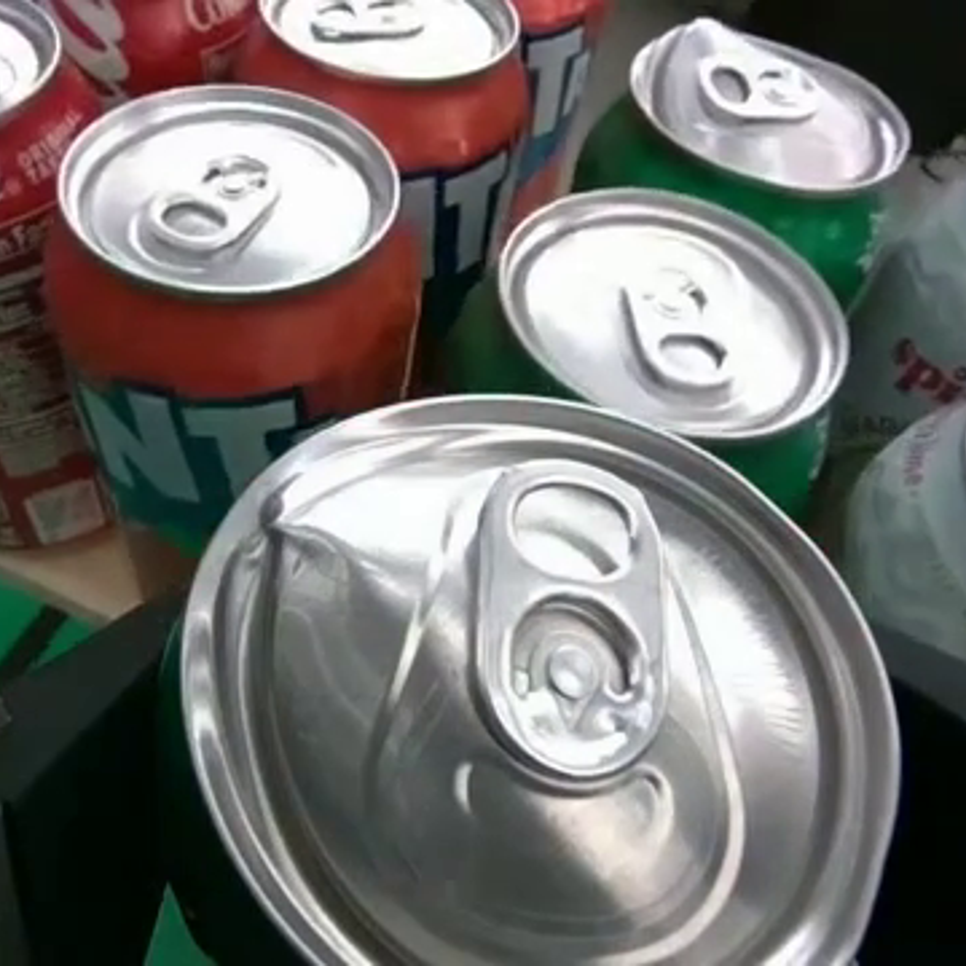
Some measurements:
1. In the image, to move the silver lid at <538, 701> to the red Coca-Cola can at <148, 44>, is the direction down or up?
up
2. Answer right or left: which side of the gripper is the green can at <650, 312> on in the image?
right
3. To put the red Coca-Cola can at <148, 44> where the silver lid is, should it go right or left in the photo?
right
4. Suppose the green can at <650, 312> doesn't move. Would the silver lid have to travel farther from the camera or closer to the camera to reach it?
farther
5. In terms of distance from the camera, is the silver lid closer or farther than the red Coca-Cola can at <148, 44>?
closer
